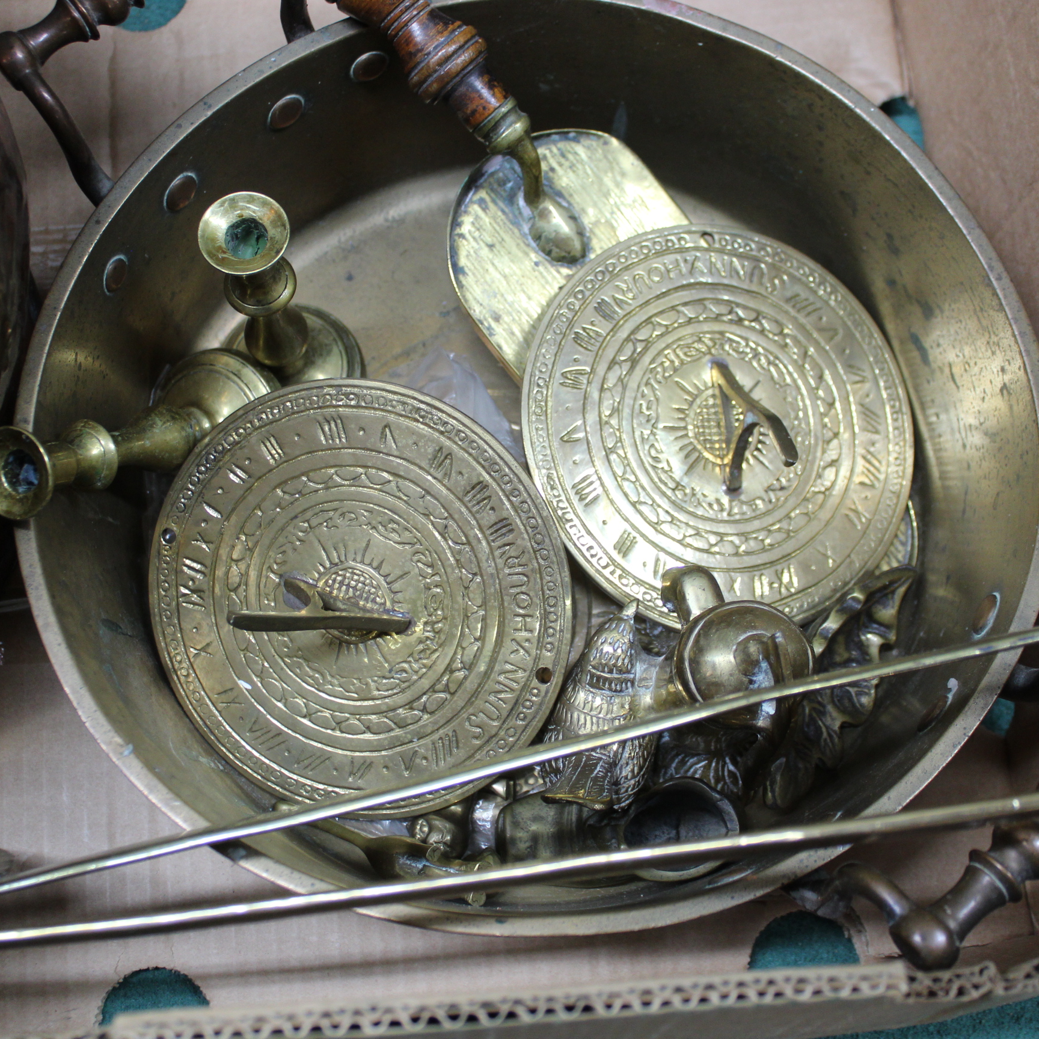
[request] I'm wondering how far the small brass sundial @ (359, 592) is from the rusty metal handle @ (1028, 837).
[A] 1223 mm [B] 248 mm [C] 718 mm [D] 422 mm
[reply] B
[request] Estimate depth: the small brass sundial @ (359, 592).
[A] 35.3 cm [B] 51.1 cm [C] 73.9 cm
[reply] B
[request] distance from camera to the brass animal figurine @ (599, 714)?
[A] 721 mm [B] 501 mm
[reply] B
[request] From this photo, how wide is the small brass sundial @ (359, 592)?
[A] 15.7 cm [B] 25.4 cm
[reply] A
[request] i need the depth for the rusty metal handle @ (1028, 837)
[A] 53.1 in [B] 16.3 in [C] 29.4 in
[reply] B
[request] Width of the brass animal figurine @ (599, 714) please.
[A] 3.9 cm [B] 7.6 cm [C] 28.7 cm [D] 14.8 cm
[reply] A
